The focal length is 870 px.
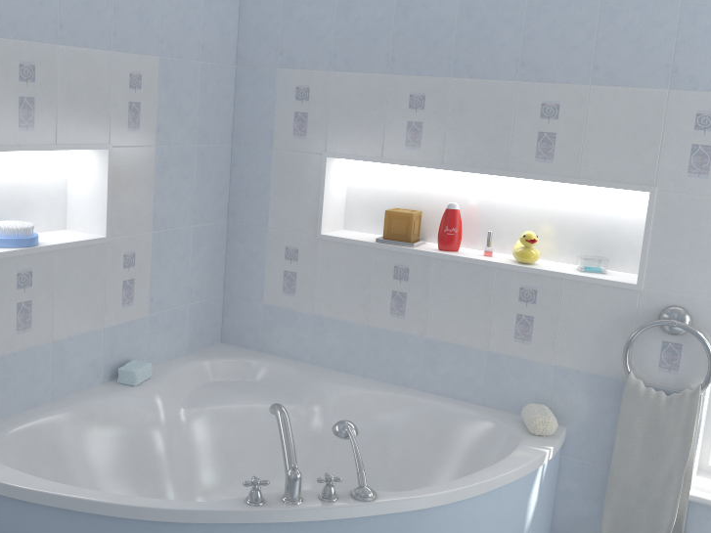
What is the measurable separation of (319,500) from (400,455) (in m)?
0.95

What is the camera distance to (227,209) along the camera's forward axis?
3759 mm

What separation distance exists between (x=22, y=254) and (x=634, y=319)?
6.80ft

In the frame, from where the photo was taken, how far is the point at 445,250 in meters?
3.39

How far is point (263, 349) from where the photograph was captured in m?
3.78

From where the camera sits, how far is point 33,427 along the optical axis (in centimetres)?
282

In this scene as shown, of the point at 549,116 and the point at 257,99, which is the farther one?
the point at 257,99

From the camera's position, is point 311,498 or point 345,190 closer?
point 311,498

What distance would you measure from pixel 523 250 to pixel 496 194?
11.7 inches

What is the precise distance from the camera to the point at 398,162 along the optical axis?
3.37 meters

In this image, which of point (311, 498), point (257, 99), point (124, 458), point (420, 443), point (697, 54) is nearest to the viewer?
point (311, 498)

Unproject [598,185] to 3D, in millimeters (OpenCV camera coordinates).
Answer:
(834, -280, 3039)

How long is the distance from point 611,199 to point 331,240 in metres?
1.09

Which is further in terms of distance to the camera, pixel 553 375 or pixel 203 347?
pixel 203 347

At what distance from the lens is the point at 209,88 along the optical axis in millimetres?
3513

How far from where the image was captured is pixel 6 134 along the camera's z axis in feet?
8.63

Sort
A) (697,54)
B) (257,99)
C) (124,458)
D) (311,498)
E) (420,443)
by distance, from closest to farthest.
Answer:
(311,498) < (697,54) < (124,458) < (420,443) < (257,99)

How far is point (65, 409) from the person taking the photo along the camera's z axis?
9.68 feet

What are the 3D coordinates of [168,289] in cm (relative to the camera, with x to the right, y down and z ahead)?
(-76, 10, 348)

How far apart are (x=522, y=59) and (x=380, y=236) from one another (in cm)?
95

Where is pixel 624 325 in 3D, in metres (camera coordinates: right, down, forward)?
(0.93, 0.20, 3.07)

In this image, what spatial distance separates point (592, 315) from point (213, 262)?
1584 mm

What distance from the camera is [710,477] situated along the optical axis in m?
3.16
